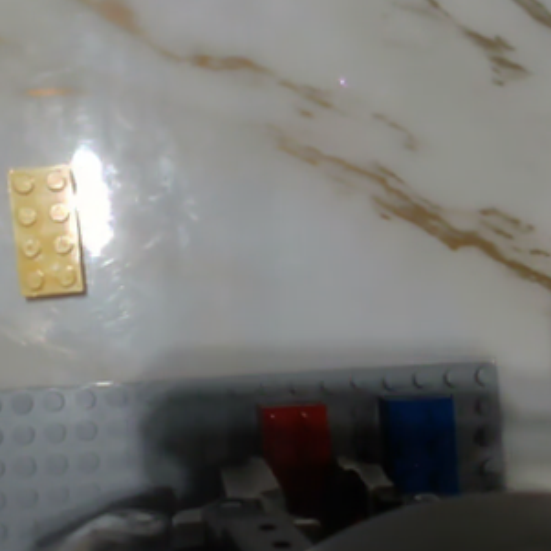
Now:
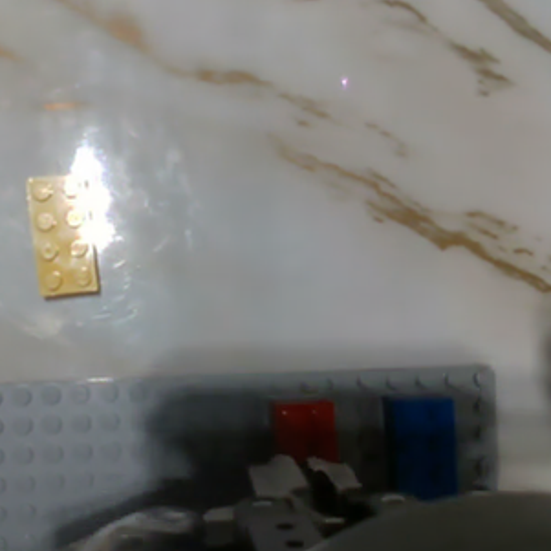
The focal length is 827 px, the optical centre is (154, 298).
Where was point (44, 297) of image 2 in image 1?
[25, 297]
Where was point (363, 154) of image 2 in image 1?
[369, 147]
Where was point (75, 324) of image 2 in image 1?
[60, 327]
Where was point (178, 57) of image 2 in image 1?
[172, 41]
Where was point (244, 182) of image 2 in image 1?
[242, 175]
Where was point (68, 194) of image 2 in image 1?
[52, 187]
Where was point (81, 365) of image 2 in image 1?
[66, 370]
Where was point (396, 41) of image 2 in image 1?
[405, 26]
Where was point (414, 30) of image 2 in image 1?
[424, 15]
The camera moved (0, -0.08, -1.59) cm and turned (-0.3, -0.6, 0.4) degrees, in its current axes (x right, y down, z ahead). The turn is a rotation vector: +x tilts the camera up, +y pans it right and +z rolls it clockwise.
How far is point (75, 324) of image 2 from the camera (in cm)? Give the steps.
Match in image 1: (60, 327)
Lens distortion: small
Without the rotation = (60, 327) rotated by (0.3, 0.6, -0.4) degrees = (69, 323)
Shift in x = 69 - 75 = -6 px, too small to triangulate
Depth by eye: about 23.0 cm
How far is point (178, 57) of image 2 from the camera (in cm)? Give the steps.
Match in image 1: (172, 41)
Lens distortion: small
Without the rotation = (172, 41) rotated by (0.3, 0.6, -0.4) degrees = (179, 36)
Shift in y = 36 - 57 = -21 px
Pixels from centre = 36 - 298 = -262 px
Depth = (focal length * move down - pixels from centre * move ahead) / shift = (827 * (-0.08) - (-262) * (-1.59)) / (-21) = (-66.16 - 416.58) / (-21) = -482.74 / (-21) = 23.0 cm
